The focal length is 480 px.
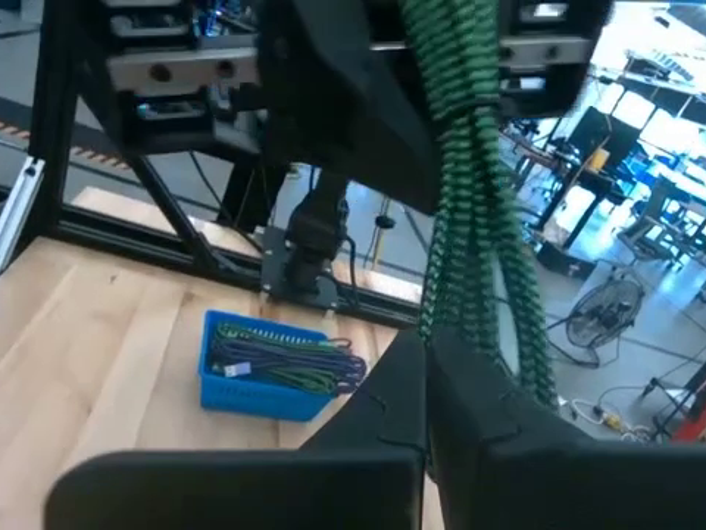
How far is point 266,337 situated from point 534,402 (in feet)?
1.676

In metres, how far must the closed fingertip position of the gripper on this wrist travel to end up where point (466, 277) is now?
0.021

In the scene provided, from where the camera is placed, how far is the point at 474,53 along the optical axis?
129 millimetres

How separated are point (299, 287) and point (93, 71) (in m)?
0.613

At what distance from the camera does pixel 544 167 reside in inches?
195.14

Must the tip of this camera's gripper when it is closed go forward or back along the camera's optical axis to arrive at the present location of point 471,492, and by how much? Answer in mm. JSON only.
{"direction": "back", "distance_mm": 40}

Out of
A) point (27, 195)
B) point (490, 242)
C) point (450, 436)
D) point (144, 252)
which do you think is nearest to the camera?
point (450, 436)

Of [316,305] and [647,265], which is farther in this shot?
[647,265]

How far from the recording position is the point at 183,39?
0.153m

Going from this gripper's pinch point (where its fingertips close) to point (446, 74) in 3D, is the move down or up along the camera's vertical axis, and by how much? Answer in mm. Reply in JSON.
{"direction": "up", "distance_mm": 71}

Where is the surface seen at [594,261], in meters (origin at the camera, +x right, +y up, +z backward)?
(2.374, 0.036, -4.534)

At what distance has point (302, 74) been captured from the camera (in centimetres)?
14.5

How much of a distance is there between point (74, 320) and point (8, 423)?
149 millimetres

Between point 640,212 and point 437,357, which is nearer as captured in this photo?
point 437,357

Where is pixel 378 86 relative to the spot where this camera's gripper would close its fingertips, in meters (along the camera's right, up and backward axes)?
(-0.009, 0.069, -0.026)

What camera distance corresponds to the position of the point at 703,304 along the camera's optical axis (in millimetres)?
4523

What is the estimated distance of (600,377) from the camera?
119.44 inches

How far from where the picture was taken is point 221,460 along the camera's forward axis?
3.5 cm

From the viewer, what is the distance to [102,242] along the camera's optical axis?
2.215ft

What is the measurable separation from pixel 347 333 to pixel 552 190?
4.832 metres

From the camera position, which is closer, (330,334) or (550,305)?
(330,334)

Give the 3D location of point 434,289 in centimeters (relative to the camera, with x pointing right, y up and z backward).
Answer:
(2.1, -0.6, -11.8)

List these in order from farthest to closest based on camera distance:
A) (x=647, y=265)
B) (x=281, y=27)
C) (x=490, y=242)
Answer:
(x=647, y=265)
(x=281, y=27)
(x=490, y=242)

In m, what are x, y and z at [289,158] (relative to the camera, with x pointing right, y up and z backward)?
(-0.022, 0.037, -0.168)

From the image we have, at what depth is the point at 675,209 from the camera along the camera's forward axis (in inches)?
185.20

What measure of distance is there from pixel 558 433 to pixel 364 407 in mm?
26

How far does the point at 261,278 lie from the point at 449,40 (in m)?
0.635
